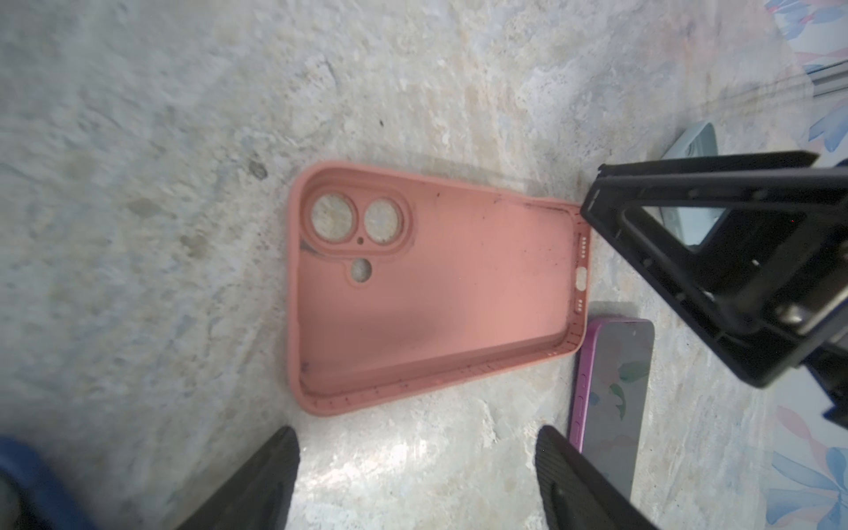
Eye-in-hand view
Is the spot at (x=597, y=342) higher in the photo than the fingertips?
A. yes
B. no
A. yes
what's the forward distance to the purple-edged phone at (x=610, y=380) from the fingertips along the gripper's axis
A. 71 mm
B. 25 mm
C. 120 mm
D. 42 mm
A. 71 mm
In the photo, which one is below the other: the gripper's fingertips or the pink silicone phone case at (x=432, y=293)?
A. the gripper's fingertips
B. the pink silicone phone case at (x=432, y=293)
A. the gripper's fingertips
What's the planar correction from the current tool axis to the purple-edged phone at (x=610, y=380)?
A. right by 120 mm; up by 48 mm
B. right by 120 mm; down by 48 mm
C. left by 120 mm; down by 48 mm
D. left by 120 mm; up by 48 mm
B. right by 120 mm; down by 48 mm
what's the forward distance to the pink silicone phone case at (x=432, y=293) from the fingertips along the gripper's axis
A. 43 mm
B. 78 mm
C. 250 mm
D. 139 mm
A. 43 mm
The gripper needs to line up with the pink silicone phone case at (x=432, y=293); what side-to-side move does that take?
Right by 8 mm.
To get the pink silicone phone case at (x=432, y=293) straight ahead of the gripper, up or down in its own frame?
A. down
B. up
B. up
